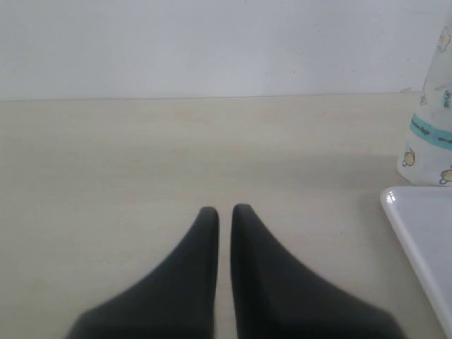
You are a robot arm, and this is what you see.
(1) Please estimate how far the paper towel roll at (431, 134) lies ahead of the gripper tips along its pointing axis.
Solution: 280 mm
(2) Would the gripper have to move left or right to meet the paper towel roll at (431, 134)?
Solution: right
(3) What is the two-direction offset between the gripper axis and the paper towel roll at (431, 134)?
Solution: right 233 mm, then down 47 mm
